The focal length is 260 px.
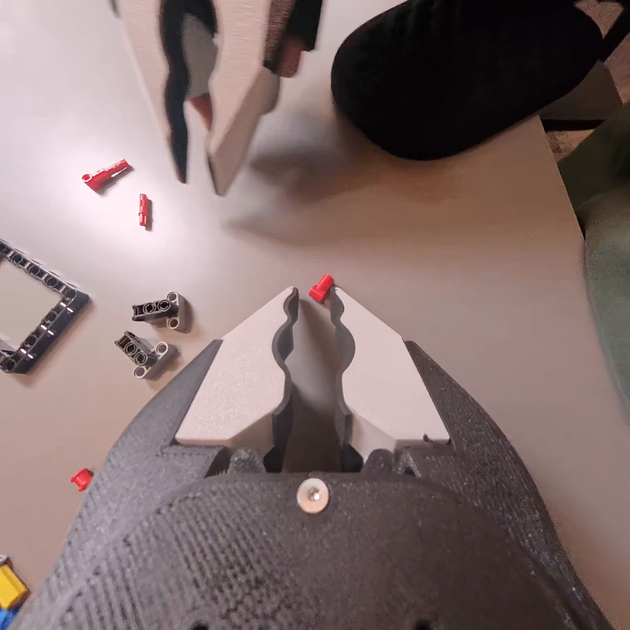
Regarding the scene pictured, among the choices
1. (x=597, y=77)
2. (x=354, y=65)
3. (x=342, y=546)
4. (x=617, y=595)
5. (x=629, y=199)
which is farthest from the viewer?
(x=597, y=77)

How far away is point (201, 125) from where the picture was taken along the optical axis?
0.199 metres

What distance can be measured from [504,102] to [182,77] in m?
0.191

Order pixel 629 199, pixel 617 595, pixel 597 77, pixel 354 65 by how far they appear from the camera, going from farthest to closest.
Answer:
pixel 597 77
pixel 354 65
pixel 629 199
pixel 617 595

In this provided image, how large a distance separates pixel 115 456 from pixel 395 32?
0.285 m

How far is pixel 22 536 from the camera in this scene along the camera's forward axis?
130 mm

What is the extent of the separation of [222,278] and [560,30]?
28.2 centimetres

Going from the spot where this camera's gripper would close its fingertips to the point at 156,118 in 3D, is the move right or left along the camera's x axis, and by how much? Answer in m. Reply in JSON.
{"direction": "left", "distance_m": 0.079}

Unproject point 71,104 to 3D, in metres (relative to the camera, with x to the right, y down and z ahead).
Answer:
(-0.197, -0.170, 0.213)

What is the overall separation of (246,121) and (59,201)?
0.522 feet

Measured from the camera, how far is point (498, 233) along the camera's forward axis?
0.163 metres

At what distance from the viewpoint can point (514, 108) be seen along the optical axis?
0.172 meters

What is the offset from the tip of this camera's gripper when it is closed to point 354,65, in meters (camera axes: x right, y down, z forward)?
(0.028, -0.160, 0.032)

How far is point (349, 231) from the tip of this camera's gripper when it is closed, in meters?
0.048

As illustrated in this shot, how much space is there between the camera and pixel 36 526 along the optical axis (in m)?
0.131

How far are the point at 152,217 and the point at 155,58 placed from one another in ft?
0.285

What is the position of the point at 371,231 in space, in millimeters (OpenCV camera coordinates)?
(36, -53, 168)

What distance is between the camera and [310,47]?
13.1 centimetres

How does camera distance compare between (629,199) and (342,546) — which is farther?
(629,199)

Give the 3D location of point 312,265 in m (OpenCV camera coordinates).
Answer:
(-0.002, -0.031, 0.164)

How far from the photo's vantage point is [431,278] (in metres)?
0.157

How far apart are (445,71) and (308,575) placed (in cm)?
25.8

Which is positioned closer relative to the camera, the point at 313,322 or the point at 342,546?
the point at 342,546

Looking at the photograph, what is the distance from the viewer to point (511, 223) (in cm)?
16.4

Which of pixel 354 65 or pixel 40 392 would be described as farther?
pixel 354 65

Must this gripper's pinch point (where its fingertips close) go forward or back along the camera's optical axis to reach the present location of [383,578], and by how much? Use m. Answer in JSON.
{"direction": "back", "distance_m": 0.112}

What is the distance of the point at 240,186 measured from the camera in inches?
7.19
